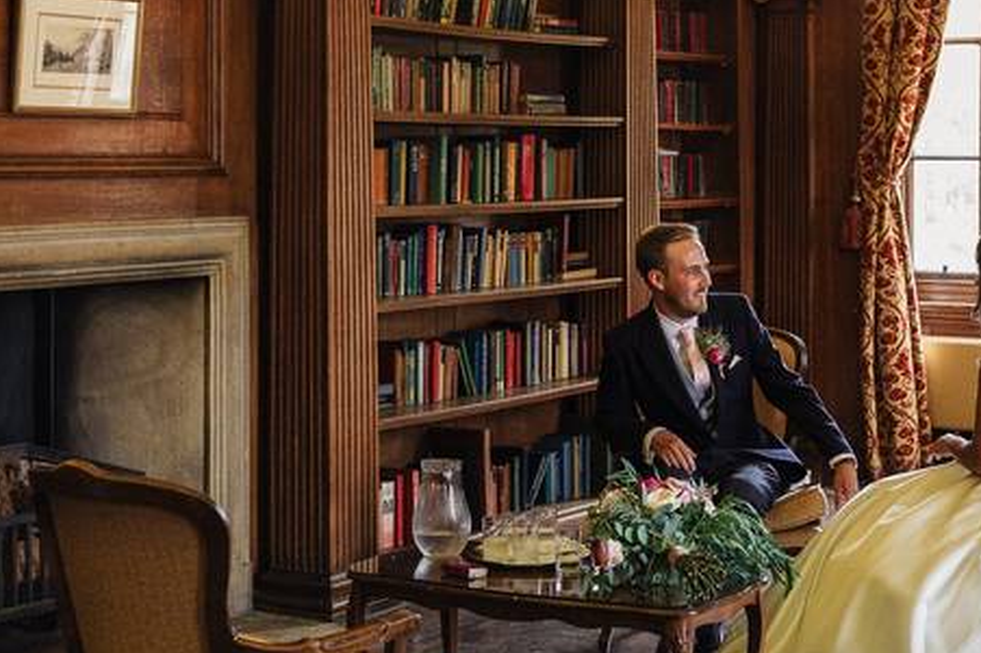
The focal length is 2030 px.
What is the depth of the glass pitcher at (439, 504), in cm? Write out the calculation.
Opposite edges: (442, 458), (442, 562)
Physical size ~ 27.3 cm
Size in the image = 562 - 458 = 104 px
Depth = focal length * physical size / size in the image = 2030 * 27.3 / 104 = 532.9 cm
